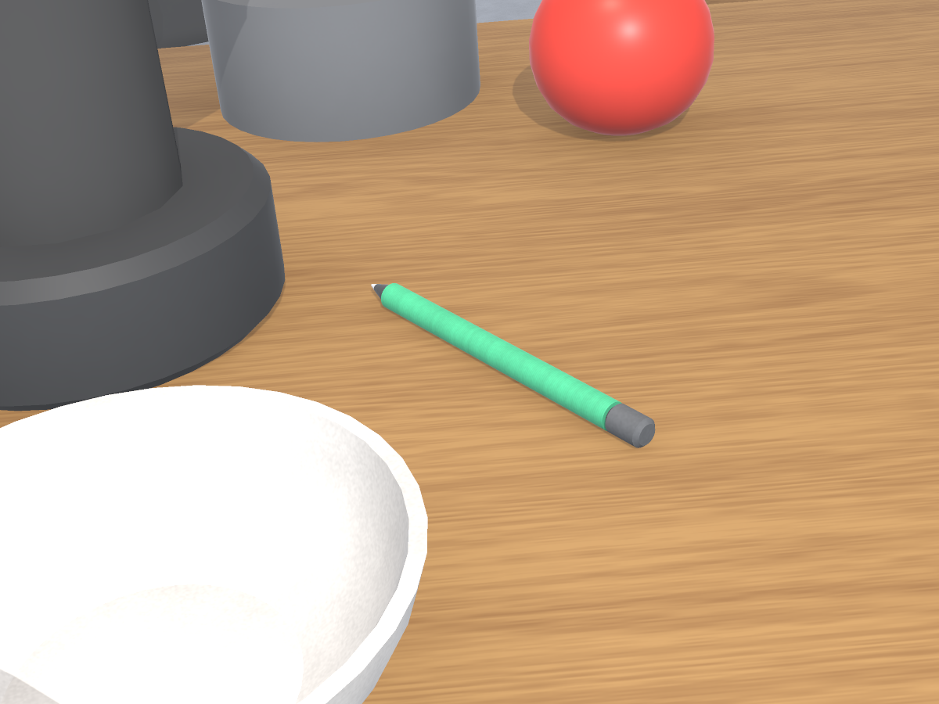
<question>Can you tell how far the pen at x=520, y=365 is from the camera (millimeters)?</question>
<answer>285 mm</answer>
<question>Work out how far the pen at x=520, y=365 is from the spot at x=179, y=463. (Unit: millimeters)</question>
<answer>87 mm</answer>
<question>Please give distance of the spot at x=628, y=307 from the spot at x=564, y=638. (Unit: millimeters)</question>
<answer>122 mm</answer>
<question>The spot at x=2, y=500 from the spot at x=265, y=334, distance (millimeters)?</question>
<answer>104 mm</answer>
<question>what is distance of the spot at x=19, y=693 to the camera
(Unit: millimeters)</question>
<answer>208 mm</answer>
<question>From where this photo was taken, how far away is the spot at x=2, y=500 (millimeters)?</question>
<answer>224 mm</answer>
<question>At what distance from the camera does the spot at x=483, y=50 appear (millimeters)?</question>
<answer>516 mm</answer>
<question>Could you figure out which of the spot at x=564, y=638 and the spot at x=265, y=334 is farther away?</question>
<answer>the spot at x=265, y=334</answer>
